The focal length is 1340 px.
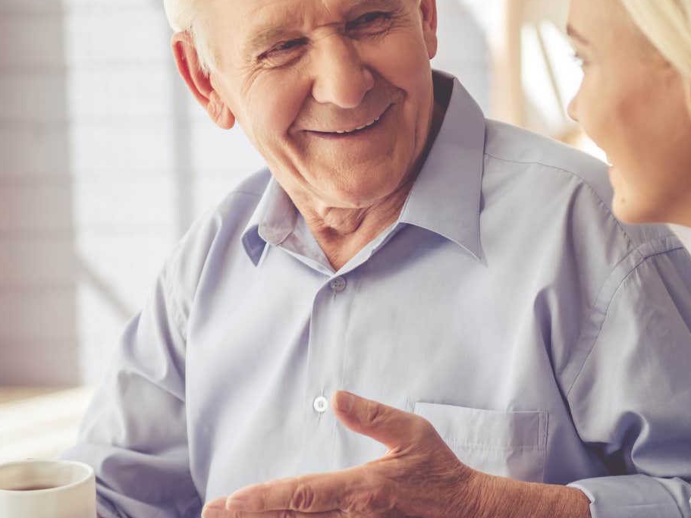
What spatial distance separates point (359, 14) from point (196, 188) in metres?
2.89

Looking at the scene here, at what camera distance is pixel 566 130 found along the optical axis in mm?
4227

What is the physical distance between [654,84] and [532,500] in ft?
1.50

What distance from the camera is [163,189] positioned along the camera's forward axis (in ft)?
14.2

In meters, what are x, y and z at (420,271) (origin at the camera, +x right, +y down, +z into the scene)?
(0.08, 0.01, 1.51)

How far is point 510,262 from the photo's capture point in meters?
1.47

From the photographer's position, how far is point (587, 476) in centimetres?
145

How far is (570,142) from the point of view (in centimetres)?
416

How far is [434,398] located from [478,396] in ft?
0.16

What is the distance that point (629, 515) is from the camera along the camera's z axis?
51.9 inches

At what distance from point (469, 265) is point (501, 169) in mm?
131

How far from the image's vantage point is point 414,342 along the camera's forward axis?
4.88ft

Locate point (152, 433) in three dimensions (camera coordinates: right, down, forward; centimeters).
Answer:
(-24, 22, 166)

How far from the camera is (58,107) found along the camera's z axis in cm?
428

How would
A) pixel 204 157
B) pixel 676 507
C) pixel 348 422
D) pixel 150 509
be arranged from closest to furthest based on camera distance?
pixel 348 422 → pixel 676 507 → pixel 150 509 → pixel 204 157

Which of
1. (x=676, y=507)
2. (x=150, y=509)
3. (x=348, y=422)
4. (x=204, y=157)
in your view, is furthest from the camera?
(x=204, y=157)

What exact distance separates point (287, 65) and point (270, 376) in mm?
359

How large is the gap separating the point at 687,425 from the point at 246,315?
1.74 feet

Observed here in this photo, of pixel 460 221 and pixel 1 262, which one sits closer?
pixel 460 221

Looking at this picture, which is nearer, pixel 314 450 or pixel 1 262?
pixel 314 450

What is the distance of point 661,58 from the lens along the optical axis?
40.1 inches

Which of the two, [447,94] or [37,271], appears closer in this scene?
[447,94]

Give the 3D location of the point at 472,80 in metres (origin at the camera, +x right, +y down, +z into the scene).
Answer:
(0.41, -0.57, 4.27)
